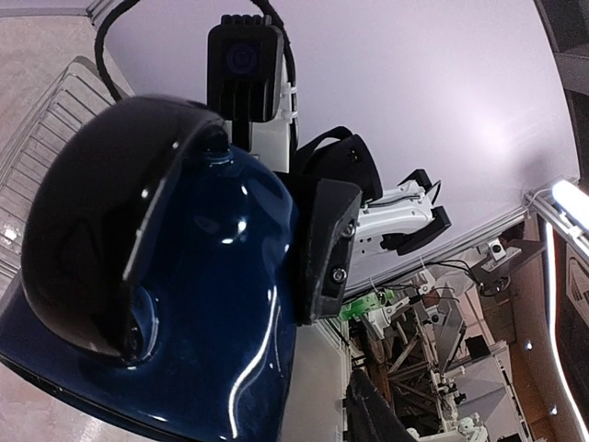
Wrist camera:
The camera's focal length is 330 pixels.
Relative to the camera, is pixel (402, 389) farther off than pixel (390, 64)?
Options: No | Yes
Yes
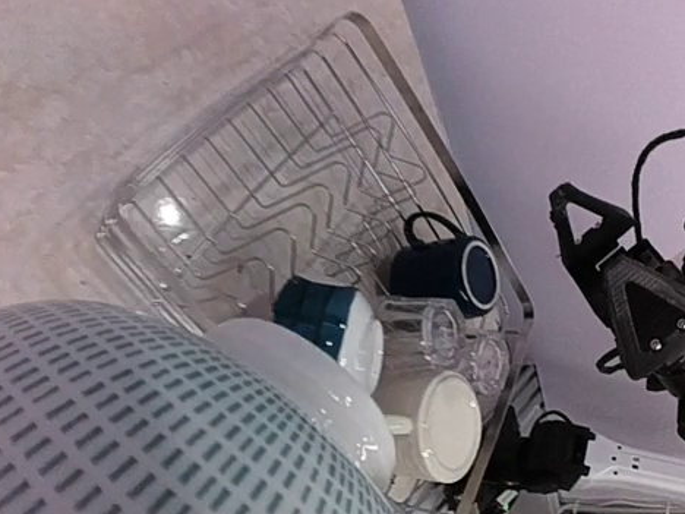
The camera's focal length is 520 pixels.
Relative to the camera, is pixel (454, 353) farther off than pixel (54, 157)?
Options: Yes | No
Yes
